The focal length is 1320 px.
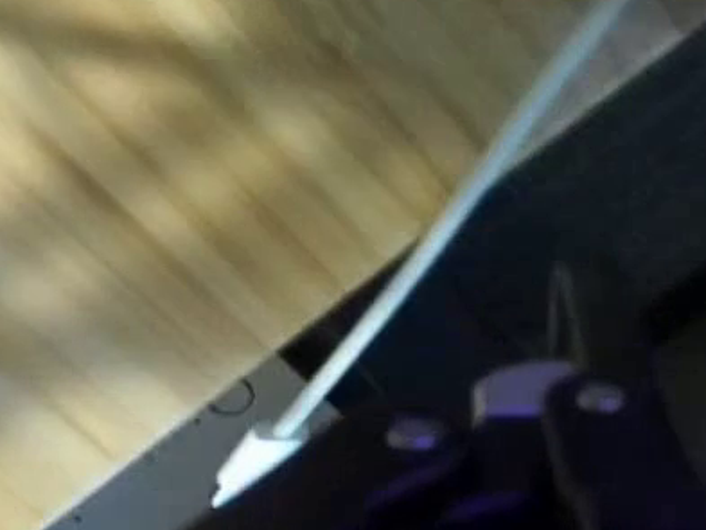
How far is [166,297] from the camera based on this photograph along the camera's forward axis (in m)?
0.187

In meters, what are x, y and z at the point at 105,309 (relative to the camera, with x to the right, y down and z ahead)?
(-0.034, 0.006, 0.187)

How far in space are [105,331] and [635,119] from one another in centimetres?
9.2

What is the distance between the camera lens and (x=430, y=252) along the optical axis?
18.8cm

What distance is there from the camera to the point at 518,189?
218 mm

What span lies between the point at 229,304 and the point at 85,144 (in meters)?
0.031

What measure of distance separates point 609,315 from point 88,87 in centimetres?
7.3

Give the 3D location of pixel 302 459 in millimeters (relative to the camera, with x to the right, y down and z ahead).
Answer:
(-4, 17, 119)

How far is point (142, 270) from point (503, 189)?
0.065 metres

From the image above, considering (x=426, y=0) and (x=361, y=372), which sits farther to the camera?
(x=361, y=372)

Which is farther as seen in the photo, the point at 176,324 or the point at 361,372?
the point at 361,372

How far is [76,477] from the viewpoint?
0.652 ft

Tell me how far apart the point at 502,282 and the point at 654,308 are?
2.9 cm

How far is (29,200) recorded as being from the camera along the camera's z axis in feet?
0.584

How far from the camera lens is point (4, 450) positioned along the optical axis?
195 mm

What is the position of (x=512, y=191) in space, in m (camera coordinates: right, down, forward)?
(0.027, -0.012, 0.218)

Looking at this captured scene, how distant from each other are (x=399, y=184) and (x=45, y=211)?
48mm

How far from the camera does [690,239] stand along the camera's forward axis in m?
0.228

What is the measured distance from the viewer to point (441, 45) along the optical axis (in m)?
0.174

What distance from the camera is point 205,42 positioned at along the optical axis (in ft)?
0.559
